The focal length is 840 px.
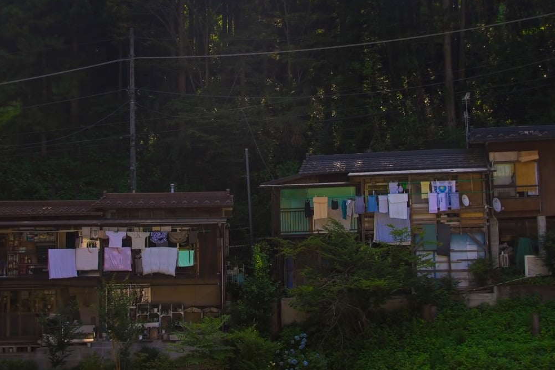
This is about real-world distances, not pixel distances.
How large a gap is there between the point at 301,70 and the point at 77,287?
15.7 m

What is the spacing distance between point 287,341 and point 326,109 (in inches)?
586

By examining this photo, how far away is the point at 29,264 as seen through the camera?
26617mm

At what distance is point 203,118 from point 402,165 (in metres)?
10.3

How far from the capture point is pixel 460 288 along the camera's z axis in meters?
26.5

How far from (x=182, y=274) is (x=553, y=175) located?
12.5 m

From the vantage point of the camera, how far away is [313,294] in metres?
24.6

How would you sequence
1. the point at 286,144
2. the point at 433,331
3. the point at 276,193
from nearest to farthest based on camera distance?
the point at 433,331 → the point at 276,193 → the point at 286,144

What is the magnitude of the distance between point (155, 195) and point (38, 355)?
6.42m

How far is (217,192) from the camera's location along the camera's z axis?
28493 mm

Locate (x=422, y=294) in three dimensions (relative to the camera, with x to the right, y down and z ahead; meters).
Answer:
(4.26, 3.20, 25.08)

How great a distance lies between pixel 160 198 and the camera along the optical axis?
27866mm

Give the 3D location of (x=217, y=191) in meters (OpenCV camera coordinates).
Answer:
(-2.30, 0.23, 32.43)

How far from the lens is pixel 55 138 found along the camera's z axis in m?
37.7

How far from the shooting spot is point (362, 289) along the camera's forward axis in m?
24.3

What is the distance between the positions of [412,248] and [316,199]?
400 cm

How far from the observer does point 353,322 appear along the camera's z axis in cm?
2458

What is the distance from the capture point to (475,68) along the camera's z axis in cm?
3750

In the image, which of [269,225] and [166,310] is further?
[269,225]

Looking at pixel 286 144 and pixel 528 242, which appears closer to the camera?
pixel 528 242

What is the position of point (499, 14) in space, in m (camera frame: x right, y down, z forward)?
(10.15, -7.79, 38.46)

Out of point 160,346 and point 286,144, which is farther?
point 286,144

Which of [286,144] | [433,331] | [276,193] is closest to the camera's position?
[433,331]
